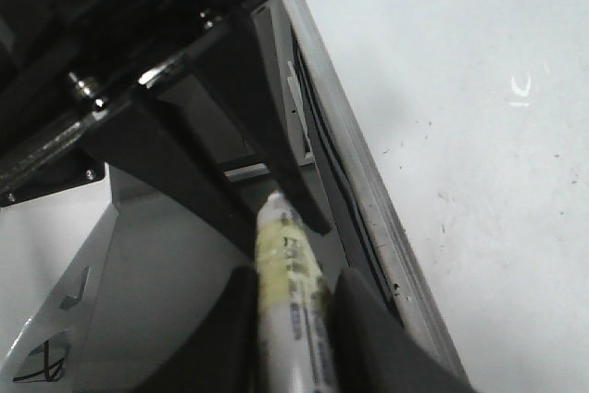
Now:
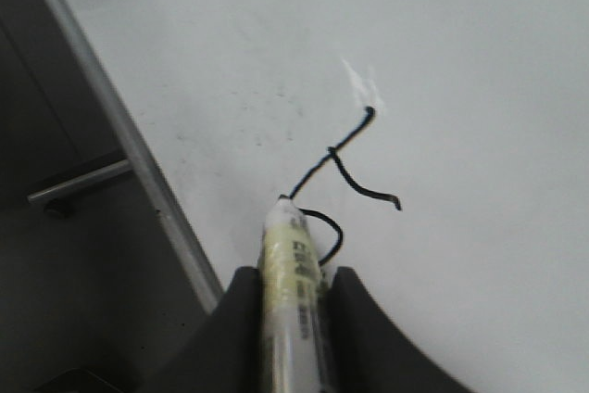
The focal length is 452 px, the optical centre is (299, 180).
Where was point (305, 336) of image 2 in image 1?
moved
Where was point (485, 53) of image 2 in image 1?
out of view
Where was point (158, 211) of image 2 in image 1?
[396, 286]
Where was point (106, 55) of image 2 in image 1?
[344, 70]
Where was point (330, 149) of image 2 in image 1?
out of view
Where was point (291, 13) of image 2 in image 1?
out of view
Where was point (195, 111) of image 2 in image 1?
[474, 166]
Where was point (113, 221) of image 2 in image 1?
hidden
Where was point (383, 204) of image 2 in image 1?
out of view
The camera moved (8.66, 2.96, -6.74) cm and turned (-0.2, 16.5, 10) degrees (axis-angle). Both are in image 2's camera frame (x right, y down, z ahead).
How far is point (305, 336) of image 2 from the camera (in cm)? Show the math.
Same point in image 1: it moved, so can't triangulate
Depth by eye ≈ 8.8 cm
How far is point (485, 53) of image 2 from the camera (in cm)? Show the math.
Same point in image 1: out of view, so can't triangulate
Depth by eye ≈ 19.9 cm
